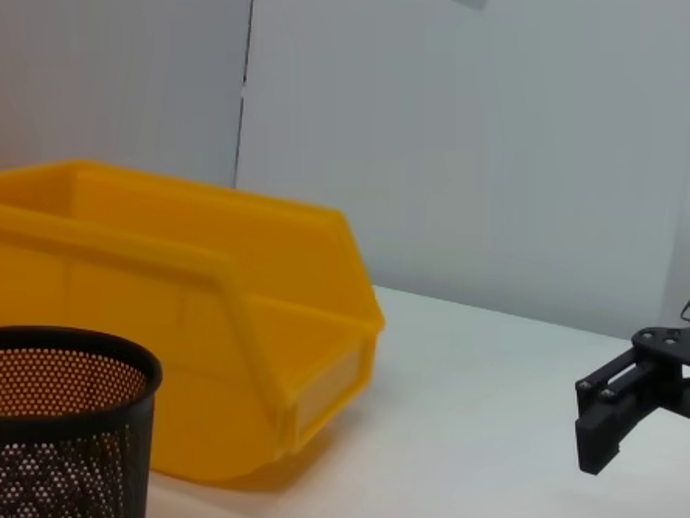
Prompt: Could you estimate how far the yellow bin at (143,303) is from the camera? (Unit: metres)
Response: 0.443 meters

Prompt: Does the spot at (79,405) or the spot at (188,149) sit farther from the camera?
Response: the spot at (188,149)

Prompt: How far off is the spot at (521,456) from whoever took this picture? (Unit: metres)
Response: 0.535 meters

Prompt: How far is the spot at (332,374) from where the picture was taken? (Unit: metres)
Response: 0.484 meters

